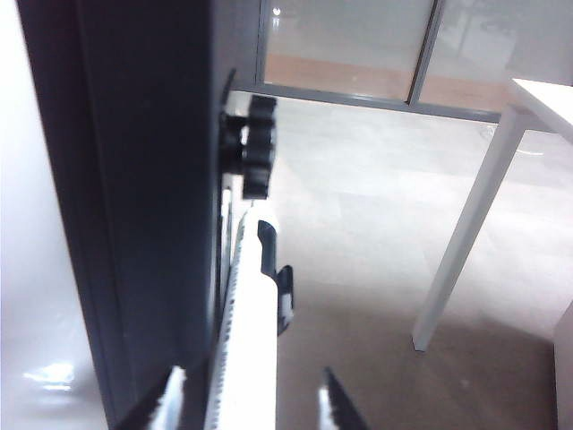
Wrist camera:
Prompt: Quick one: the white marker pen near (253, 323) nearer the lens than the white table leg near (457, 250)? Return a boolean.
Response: True

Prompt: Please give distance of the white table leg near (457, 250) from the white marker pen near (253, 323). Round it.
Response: 0.97m or so.

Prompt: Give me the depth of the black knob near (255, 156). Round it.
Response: It's about 0.09m away.

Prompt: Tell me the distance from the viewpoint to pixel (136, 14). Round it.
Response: Close to 0.07m.

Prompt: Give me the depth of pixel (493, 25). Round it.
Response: Pixel (493, 25) sits about 2.52m away.

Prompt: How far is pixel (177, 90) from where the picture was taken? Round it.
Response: It's 0.07m away.

